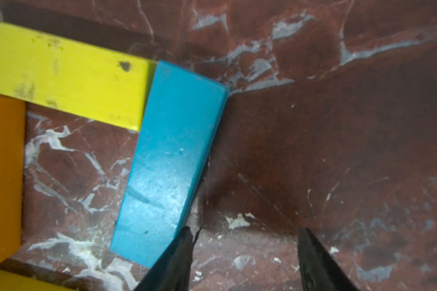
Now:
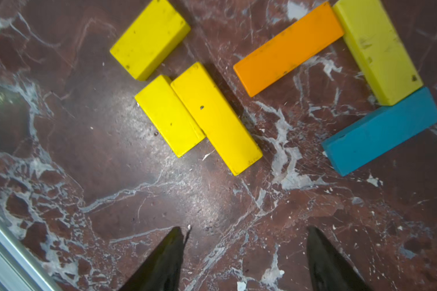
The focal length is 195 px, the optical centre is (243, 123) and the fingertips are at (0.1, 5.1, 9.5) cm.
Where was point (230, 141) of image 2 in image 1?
out of view
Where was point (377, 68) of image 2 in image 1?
[72, 98]
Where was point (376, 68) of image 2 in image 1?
[70, 100]
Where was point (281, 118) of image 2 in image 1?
[69, 241]
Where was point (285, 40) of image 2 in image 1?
out of view
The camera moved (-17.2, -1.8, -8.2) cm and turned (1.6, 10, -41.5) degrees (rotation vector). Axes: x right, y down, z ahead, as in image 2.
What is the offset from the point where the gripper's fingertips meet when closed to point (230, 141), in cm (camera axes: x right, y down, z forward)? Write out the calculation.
Same point in image 1: out of view, so can't triangulate
Estimated depth ≈ 16.2 cm
Right of the camera = (x - centre x) · depth / focal length = (230 - 243) · 16.2 / 195 = -1.1 cm
Down from the camera = (y - centre y) · depth / focal length = (141 - 123) · 16.2 / 195 = 1.5 cm
From the fingertips = (right, down, depth) - fingertips = (-1.1, 1.5, 16.2) - (0.1, 5.1, 9.5) = (-1.2, -3.6, 6.7) cm
Would the fingertips close on that exact spot? no
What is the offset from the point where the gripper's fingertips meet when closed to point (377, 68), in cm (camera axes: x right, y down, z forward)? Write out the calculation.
Same point in image 1: (72, 98)
Lens distortion: small
Corrected for the turn = (72, 98) rotated by (-1.6, -10, 41.5) degrees = (79, -37)
Disparity in x = 79 - 377 = -298 px
Pixels from centre = 79 - 243 = -164 px
Depth = (focal length · move right - pixels from centre · move ahead) / disparity = (195 · (-17.2) - (-164) · (-8.2)) / (-298) = (-3354 - 1344.8) / (-298) = -4698.8 / (-298) = 15.8 cm
Right of the camera ≈ 11.0 cm
Down from the camera ≈ -4.2 cm
From the fingertips = (right, down, depth) - fingertips = (11.0, -4.2, 15.8) - (0.1, 5.1, 9.5) = (10.9, -9.3, 6.3) cm
Would the fingertips close on that exact spot? no
